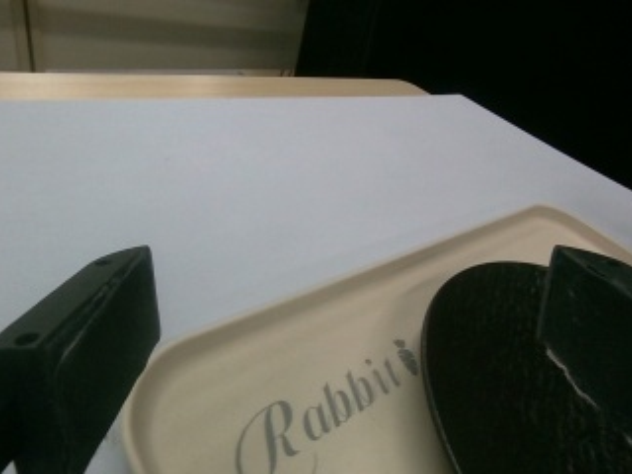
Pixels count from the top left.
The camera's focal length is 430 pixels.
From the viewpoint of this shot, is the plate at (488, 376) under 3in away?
No
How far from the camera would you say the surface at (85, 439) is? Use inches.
2.5in
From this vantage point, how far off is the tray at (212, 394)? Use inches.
6.2in
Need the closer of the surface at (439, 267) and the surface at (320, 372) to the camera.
The surface at (320, 372)
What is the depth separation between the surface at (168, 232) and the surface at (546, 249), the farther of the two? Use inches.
4.2in
